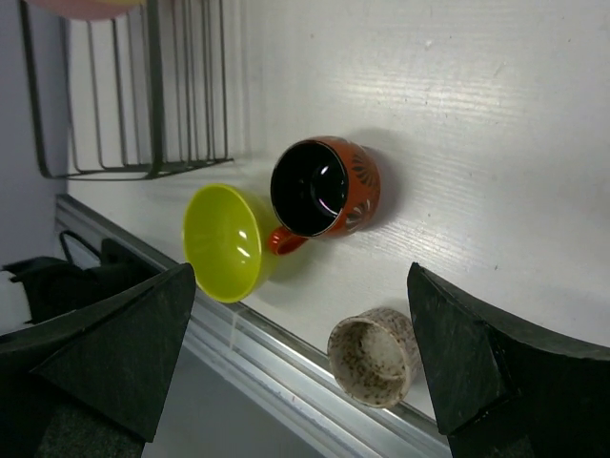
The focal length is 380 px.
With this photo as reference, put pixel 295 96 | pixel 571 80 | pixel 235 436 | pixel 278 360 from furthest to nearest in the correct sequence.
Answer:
pixel 235 436 > pixel 278 360 > pixel 295 96 > pixel 571 80

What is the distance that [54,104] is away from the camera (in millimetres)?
643

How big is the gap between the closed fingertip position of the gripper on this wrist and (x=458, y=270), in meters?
0.171

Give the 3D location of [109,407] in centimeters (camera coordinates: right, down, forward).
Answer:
(-4.9, 4.3, 8.8)

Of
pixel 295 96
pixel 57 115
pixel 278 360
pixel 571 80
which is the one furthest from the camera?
pixel 57 115

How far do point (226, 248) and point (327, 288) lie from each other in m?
0.115

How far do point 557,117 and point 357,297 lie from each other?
7.82 inches

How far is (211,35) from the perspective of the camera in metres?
0.406

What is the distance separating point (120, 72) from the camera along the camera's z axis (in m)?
0.525

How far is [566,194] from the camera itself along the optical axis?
0.757 feet

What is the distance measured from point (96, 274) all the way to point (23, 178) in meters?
0.311

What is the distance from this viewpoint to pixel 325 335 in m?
0.357

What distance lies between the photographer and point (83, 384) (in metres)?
0.079

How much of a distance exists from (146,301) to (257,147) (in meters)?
0.295

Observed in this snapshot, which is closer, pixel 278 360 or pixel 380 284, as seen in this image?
pixel 380 284

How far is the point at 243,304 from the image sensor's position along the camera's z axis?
425 mm

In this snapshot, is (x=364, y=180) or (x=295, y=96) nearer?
(x=364, y=180)

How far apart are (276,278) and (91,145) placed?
430mm

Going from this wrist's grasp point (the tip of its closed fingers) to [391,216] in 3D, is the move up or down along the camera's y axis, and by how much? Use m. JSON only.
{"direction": "up", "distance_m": 0.027}

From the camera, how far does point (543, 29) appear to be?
22.8 centimetres

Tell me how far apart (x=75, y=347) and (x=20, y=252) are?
2.535 feet

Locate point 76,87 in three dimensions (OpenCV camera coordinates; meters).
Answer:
(-0.389, -0.230, 0.610)

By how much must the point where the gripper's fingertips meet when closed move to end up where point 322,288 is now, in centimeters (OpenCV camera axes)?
(1.5, 3.9, 20.4)

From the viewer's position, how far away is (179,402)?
1.707 feet

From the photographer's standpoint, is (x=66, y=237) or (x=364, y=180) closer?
(x=364, y=180)

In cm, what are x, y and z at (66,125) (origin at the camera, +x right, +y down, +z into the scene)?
(-44.3, -18.3, 66.6)

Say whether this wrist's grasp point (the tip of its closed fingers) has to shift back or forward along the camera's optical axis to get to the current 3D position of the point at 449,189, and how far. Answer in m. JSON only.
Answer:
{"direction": "forward", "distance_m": 0.125}
